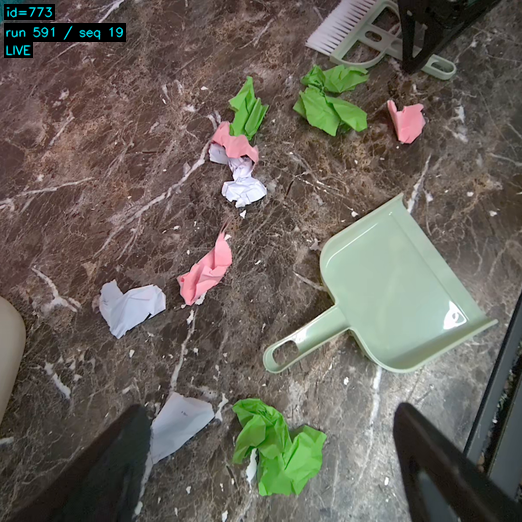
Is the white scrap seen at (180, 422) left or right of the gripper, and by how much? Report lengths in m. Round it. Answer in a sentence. Measured sideways from the fingers, the position of the white scrap seen at (180, 422) is 0.07 m left.
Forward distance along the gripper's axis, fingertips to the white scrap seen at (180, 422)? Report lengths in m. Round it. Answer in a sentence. The axial distance from the jaws to the white scrap seen at (180, 422) is 0.09 m.
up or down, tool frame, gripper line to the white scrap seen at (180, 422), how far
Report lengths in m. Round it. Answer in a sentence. In the wrist view, the vertical jog that puts the tool tip in line with the white scrap seen at (180, 422) is 0.13 m down.
